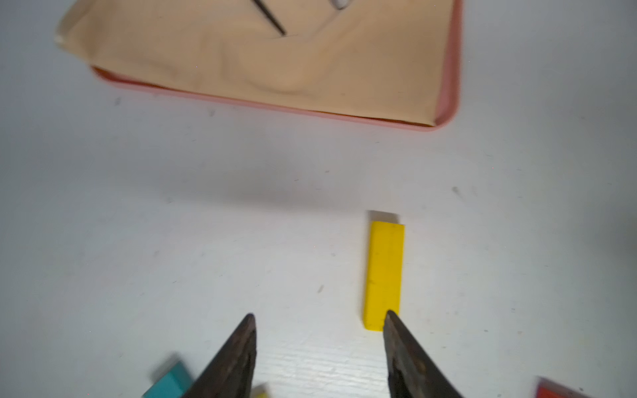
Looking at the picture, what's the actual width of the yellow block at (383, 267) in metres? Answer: Around 0.030 metres across.
